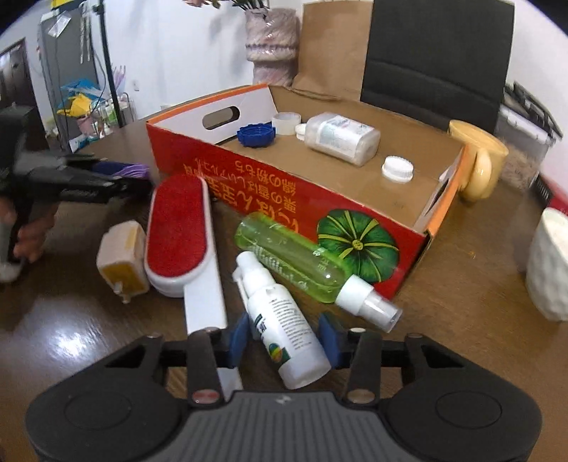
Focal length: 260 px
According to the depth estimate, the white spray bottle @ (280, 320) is 13 centimetres from the camera.
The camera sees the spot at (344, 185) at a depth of 28 centimetres.
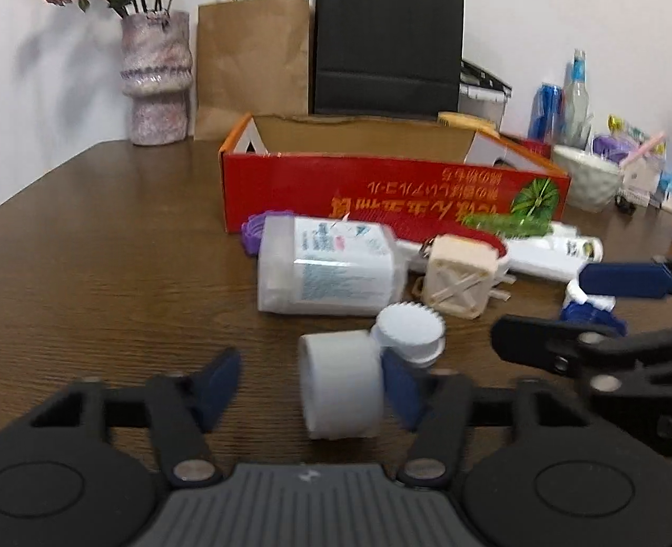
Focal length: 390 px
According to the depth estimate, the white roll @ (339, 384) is 14 centimetres from the camera.
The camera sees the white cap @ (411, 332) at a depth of 21 centimetres.
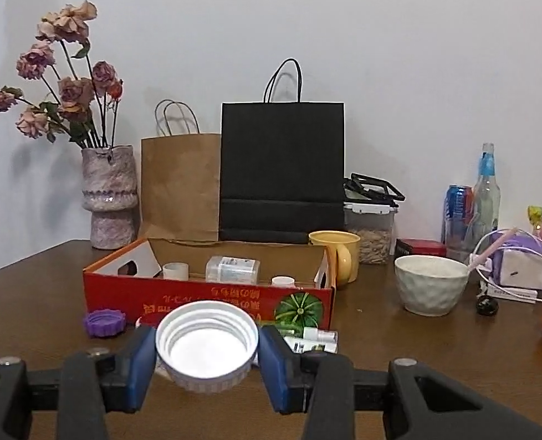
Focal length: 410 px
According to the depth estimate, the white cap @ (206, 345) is 13 centimetres from the camera.
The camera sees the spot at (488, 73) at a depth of 84 centimetres.
